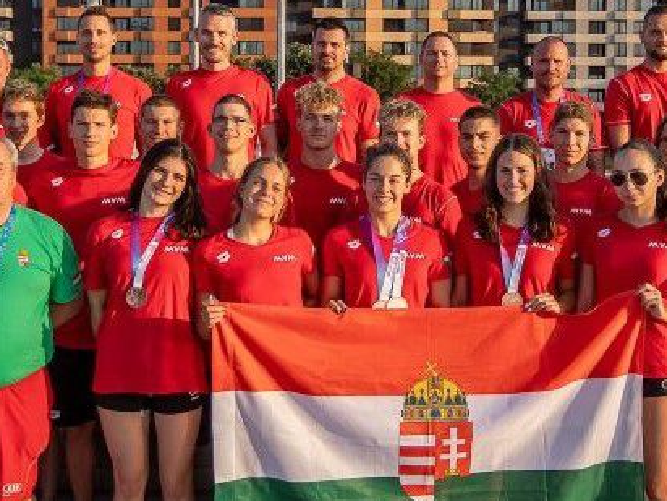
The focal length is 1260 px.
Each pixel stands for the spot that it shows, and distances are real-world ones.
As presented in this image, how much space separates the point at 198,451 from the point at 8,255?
239 cm

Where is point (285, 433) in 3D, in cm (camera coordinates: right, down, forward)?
(-22, 85, 600)

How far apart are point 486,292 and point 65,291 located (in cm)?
194

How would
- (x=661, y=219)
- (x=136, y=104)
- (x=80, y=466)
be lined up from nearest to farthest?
1. (x=661, y=219)
2. (x=80, y=466)
3. (x=136, y=104)

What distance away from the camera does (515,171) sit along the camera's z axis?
5761 millimetres

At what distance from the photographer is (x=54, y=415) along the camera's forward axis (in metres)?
6.76

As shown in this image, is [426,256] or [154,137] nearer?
[426,256]

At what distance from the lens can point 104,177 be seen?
6.60 m

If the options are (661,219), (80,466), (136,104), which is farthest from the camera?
(136,104)

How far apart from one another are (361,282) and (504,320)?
69cm

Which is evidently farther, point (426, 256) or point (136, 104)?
point (136, 104)

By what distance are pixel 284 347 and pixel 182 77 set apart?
3224mm

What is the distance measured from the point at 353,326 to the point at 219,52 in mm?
2946

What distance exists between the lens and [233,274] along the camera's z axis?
5804 mm

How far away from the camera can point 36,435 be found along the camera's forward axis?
18.9 ft

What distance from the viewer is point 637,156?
220 inches

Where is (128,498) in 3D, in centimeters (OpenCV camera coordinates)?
(-92, 111, 587)

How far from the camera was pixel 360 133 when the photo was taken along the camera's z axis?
858 cm

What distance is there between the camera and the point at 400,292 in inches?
233

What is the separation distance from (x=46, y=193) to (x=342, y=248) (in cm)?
171

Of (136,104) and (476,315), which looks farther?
(136,104)

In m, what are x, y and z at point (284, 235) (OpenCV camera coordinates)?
(-0.23, -0.07, 5.90)

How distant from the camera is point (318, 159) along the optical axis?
22.2 feet
